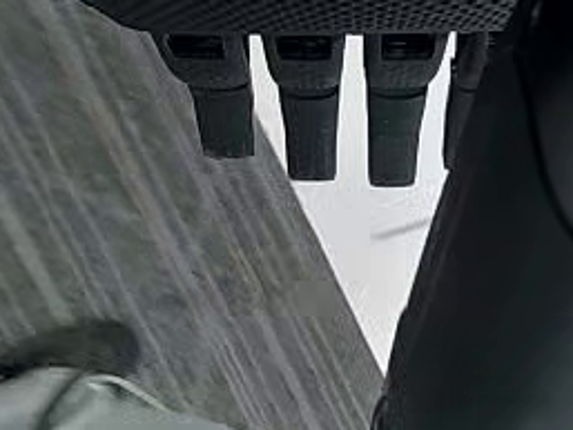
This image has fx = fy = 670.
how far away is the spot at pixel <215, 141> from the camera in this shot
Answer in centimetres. 17.6 cm.
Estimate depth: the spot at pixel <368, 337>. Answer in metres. 0.749 m.
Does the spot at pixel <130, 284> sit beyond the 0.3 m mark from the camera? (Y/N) Y.
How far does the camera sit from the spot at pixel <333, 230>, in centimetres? 71.6 cm.
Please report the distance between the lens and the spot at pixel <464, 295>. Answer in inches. 2.4 in.
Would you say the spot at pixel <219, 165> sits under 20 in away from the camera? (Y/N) N.
